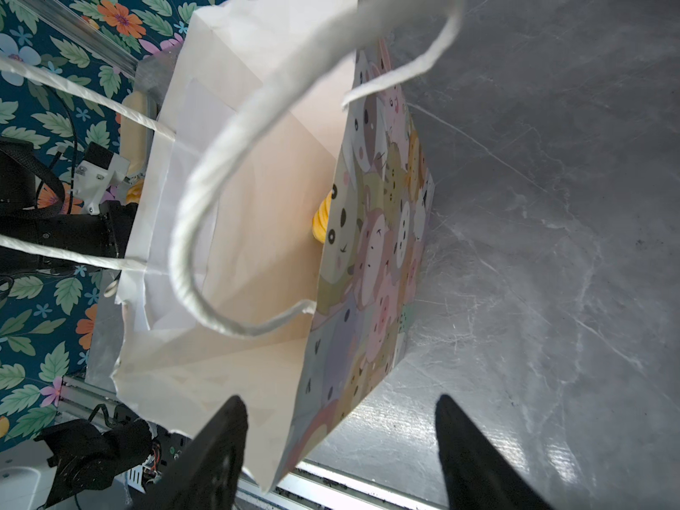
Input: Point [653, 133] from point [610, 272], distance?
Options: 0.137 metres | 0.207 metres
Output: 0.137 metres
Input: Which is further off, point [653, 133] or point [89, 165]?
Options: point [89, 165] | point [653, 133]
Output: point [89, 165]
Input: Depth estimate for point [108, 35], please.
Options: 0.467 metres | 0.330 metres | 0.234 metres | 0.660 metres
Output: 0.660 metres
